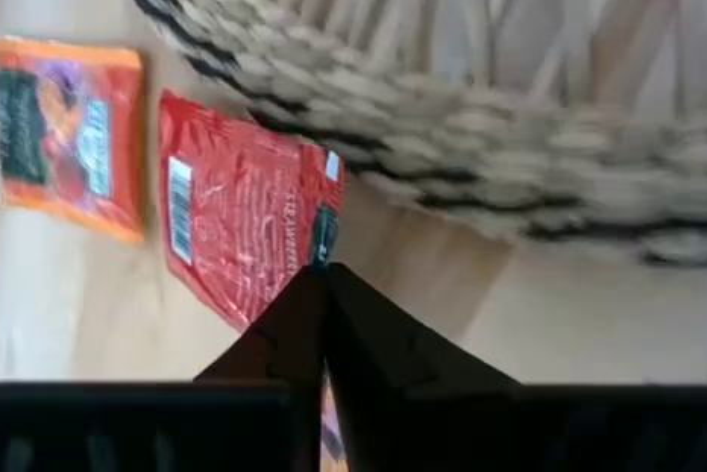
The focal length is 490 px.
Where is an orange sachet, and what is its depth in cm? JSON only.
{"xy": [65, 137], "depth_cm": 17.6}
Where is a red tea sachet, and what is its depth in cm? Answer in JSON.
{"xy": [240, 214], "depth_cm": 13.3}
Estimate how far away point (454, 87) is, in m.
0.105
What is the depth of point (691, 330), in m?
0.094
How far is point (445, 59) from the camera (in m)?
0.105
